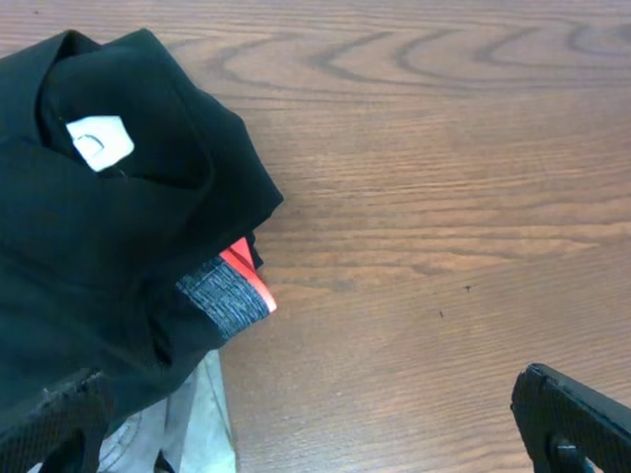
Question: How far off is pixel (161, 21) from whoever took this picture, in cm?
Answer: Depth: 44.2 cm.

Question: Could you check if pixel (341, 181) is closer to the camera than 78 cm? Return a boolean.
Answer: True

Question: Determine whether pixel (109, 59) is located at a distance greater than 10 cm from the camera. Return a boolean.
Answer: True

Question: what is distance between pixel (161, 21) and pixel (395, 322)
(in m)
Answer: Approximately 0.384 m.

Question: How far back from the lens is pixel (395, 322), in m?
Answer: Roughly 0.375 m from the viewpoint.

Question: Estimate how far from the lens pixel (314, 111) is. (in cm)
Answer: Close to 43.6 cm.

